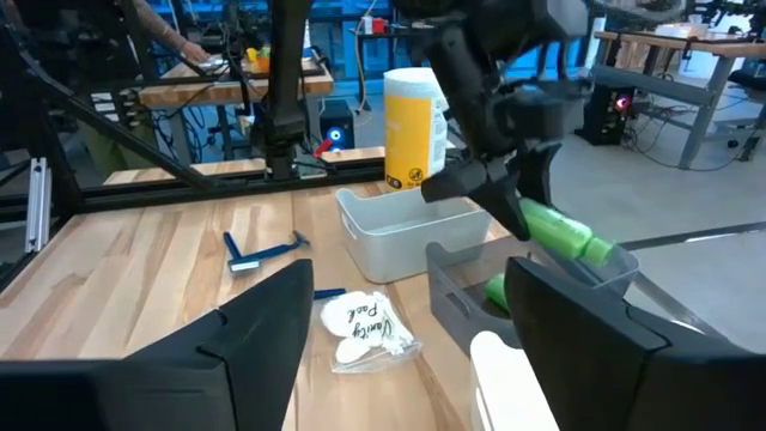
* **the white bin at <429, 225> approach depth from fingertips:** 13in.
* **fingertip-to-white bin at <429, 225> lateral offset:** 2in to the right.
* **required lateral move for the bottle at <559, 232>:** Right.
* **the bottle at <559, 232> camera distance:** 14in.
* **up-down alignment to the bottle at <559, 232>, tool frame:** 3in down.
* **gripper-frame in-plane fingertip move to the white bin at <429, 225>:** 2in to the right, then 5in down.
